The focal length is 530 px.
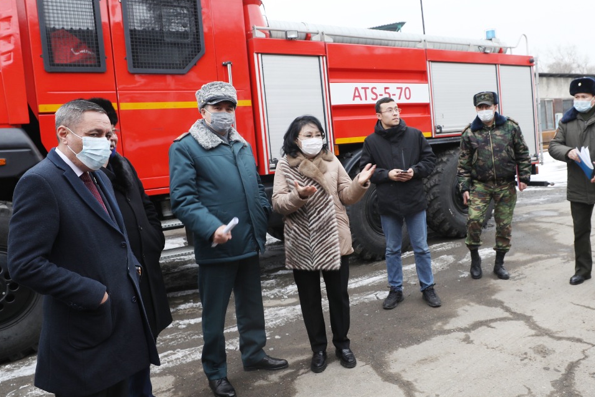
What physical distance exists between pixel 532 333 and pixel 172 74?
341 cm

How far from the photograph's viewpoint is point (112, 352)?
6.60 feet

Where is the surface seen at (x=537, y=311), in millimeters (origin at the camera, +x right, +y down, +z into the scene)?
(1834, 869, 4188)

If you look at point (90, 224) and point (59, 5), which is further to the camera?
point (59, 5)

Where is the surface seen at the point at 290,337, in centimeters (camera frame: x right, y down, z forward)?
(-5, 104, 401)

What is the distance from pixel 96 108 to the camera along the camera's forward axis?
2.10 m

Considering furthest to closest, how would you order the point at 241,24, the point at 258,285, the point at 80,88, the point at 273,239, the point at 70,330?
the point at 273,239 → the point at 241,24 → the point at 80,88 → the point at 258,285 → the point at 70,330

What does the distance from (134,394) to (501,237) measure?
368cm

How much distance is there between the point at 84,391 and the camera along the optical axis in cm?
194

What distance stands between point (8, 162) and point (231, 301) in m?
2.40

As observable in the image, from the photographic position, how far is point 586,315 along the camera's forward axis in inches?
160

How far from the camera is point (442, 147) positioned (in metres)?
6.84

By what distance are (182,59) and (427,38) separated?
3.39 metres

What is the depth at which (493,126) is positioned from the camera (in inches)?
200

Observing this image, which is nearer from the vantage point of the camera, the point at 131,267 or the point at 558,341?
the point at 131,267

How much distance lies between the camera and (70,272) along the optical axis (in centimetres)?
183

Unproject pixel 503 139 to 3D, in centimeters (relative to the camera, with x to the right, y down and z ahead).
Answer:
(188, -54, 500)

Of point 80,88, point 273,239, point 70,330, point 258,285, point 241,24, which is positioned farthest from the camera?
point 273,239

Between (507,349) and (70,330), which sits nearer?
(70,330)

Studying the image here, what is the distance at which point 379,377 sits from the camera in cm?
327

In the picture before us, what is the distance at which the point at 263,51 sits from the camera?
5042mm

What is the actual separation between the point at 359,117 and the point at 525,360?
322 centimetres

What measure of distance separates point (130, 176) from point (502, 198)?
3559 millimetres
